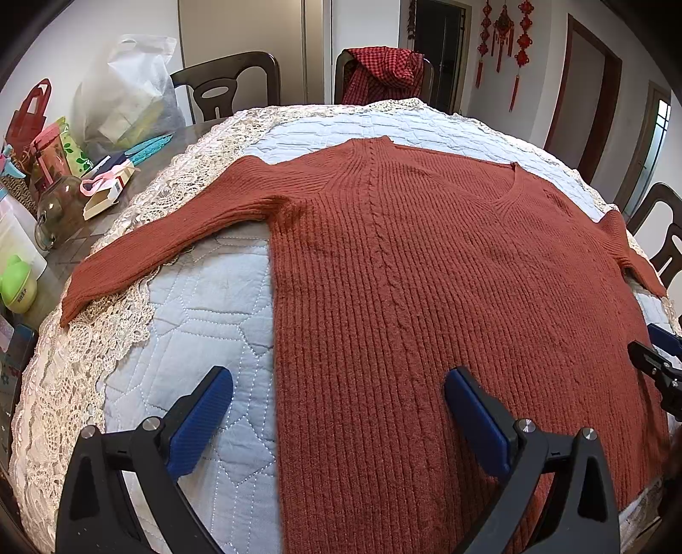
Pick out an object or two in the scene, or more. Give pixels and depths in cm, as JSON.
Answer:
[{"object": "light blue quilted cover", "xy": [192, 341], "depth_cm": 12.1}, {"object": "rust-red ribbed knit sweater", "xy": [426, 277], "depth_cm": 14.1}, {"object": "red checked garment", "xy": [384, 73], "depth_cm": 69.1}]

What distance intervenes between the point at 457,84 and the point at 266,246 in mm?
3694

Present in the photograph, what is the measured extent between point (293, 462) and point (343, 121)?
43.7 cm

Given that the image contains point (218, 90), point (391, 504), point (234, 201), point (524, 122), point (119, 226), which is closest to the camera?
point (391, 504)

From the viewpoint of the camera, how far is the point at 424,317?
0.414 feet

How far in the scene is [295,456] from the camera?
0.09 m

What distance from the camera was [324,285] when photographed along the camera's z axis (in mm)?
136

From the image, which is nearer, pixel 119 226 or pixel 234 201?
pixel 234 201

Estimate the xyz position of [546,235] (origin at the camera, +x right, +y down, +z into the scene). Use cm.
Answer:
(19.0, -5.3, 17.7)

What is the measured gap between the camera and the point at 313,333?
119mm

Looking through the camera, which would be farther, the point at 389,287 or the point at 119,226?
the point at 119,226

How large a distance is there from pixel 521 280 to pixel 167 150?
57.0 centimetres

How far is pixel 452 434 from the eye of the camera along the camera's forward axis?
89mm

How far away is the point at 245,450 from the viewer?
9.0 centimetres

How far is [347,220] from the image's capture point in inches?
6.62

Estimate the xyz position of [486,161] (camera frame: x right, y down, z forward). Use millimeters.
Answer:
(194, -171, 270)

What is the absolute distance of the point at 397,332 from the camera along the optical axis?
0.389ft

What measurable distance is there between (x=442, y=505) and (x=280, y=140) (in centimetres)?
37.5
